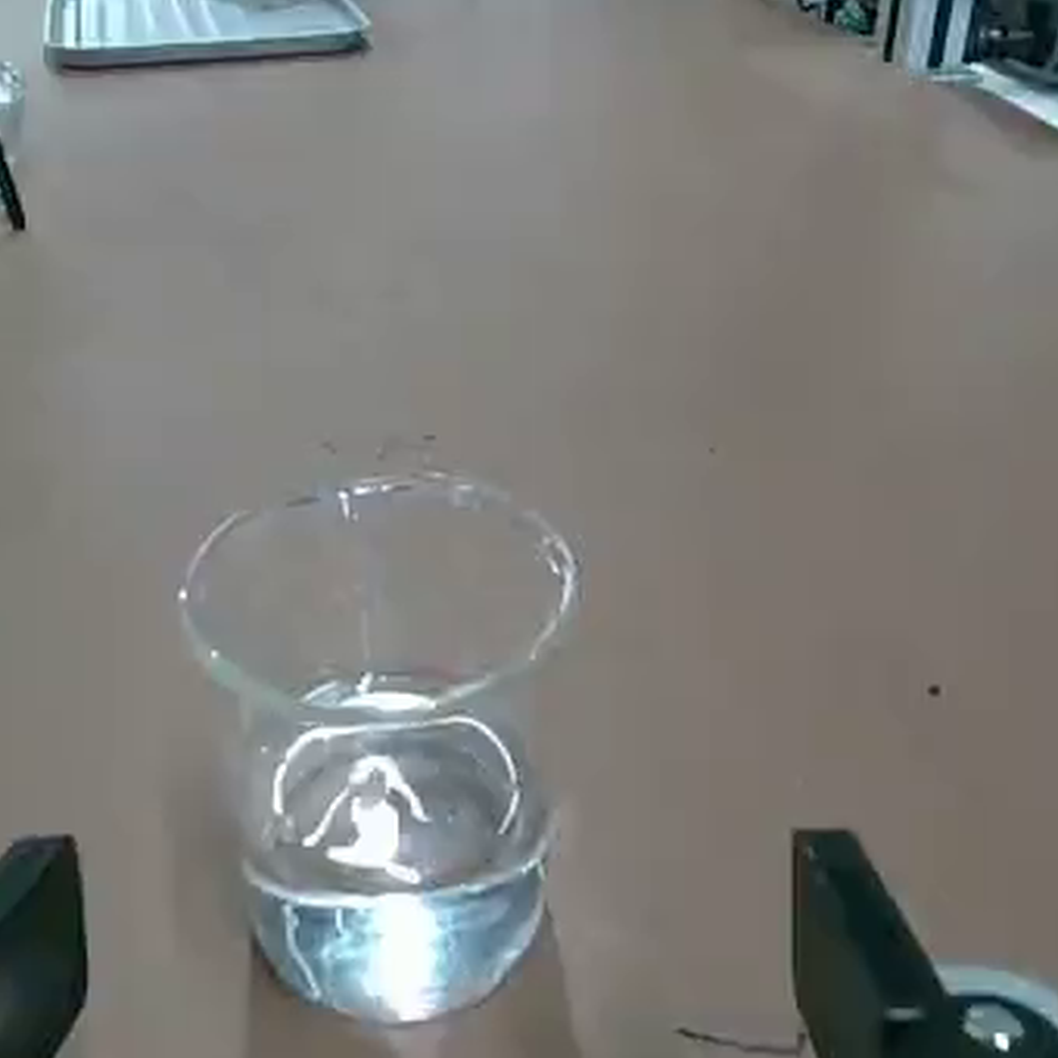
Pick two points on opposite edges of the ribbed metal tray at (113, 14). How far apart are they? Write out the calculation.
True span ≈ 20.6 cm
Edge pixels: (43, 18), (354, 7)
Span in the image = sqrt((354 - 43)^2 + (18 - 7)^2) = 311 px
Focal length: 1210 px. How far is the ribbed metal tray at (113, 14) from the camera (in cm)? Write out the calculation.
Distance = focal length * true span / span in the image = 1210 * 20.6 / 311 = 80.1 cm
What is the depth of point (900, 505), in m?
0.324
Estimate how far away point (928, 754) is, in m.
0.246
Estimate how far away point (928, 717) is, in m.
0.255
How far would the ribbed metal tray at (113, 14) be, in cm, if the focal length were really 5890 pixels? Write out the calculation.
Distance = focal length * true span / span in the image = 5890 * 20.6 / 311 = 390.1 cm
